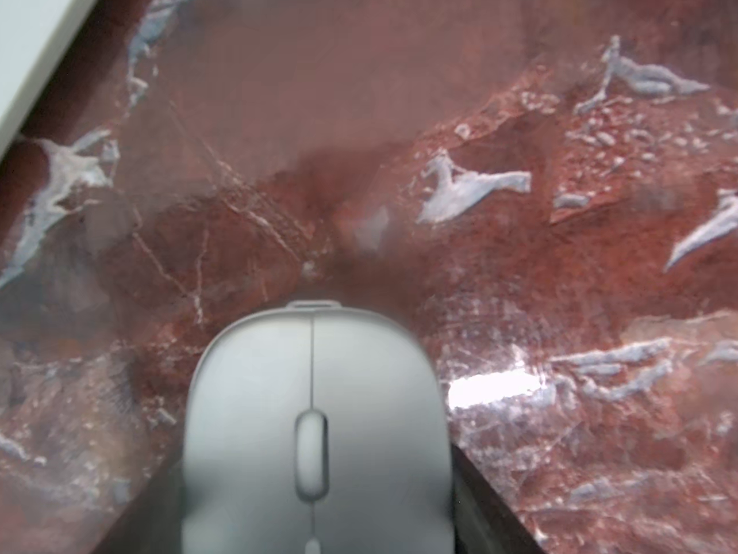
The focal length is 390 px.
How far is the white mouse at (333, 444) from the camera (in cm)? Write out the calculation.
Actual size ≈ 5.2 cm
Edges: (184, 444), (449, 444)
Size in the image = 449 − 184 = 265 px
Depth = focal length × actual size / size in the image = 390 × 5.2 / 265 = 7.7 cm
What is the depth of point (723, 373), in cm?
9.2
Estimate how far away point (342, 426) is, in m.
0.07
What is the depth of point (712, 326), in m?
0.09
